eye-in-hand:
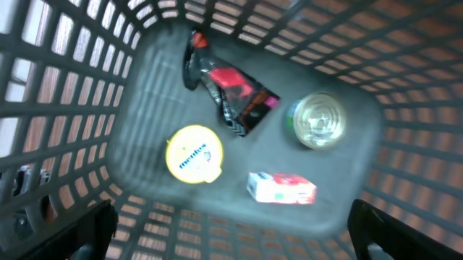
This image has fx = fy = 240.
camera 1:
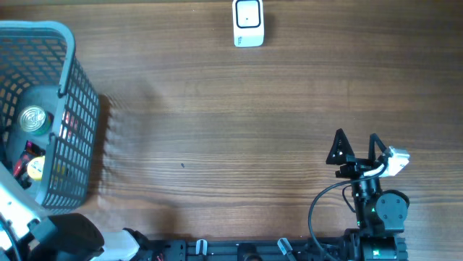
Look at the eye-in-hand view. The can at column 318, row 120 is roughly 7.7cm across.
